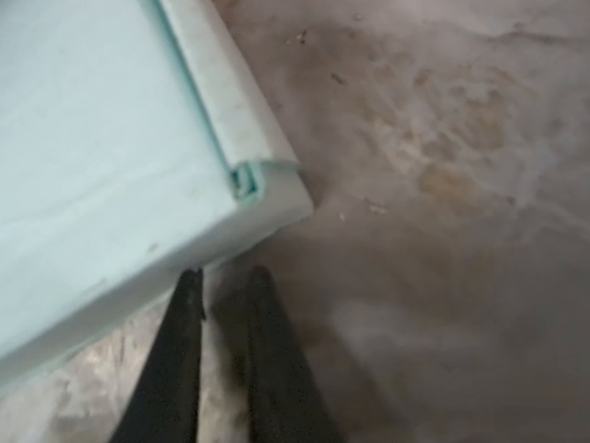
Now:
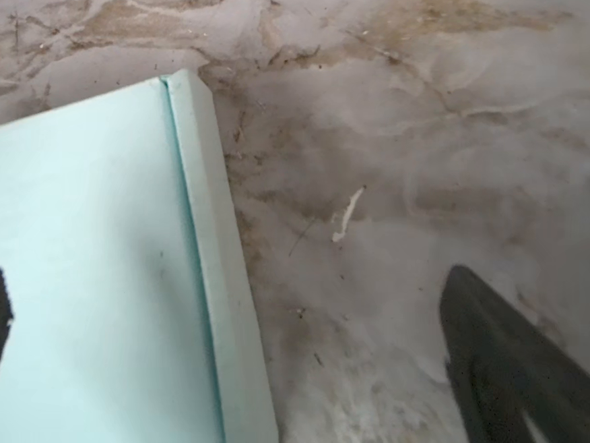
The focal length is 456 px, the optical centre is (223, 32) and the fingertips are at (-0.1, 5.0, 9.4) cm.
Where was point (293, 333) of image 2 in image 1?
[298, 64]
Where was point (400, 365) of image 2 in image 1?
[442, 38]
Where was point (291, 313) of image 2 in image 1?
[291, 42]
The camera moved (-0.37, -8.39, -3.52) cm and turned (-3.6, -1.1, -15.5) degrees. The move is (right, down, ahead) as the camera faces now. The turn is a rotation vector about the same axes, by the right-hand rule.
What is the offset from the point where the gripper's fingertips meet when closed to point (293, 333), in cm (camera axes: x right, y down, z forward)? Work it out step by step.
Match in image 1: (298, 64)
Lens distortion: small
Without the rotation = (298, 64) rotated by (3.6, 1.1, 15.5) degrees = (299, 56)
Disparity in y = 56 - 333 = -277 px
Pixels from centre = 56 - 32 = 24 px
Depth = (focal length * move down - pixels from centre * move ahead) / disparity = (456 * (-8.39) - 24 * (-3.52)) / (-277) = (-3825.84 - (-84.48)) / (-277) = -3741.36 / (-277) = 13.5 cm
Right of the camera ~ 2.1 cm
Down from the camera ~ 8.3 cm
From the fingertips = (right, down, depth) - fingertips = (2.1, 8.3, 13.5) - (-0.1, 5.0, 9.4) = (2.2, 3.3, 4.1) cm
Between the fingers? no
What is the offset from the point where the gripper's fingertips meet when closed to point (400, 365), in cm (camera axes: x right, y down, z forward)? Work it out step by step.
Match in image 1: (442, 38)
Lens distortion: small
Without the rotation = (442, 38) rotated by (3.6, 1.1, 15.5) degrees = (446, 70)
Disparity in y = 70 - 365 = -295 px
Pixels from centre = 70 - 32 = 38 px
Depth = (focal length * move down - pixels from centre * move ahead) / disparity = (456 * (-8.39) - 38 * (-3.52)) / (-295) = (-3825.84 - (-133.76)) / (-295) = -3692.08 / (-295) = 12.5 cm
Right of the camera ~ 4.9 cm
Down from the camera ~ 8.5 cm
From the fingertips = (right, down, depth) - fingertips = (4.9, 8.5, 12.5) - (-0.1, 5.0, 9.4) = (5.0, 3.5, 3.1) cm
Between the fingers? no
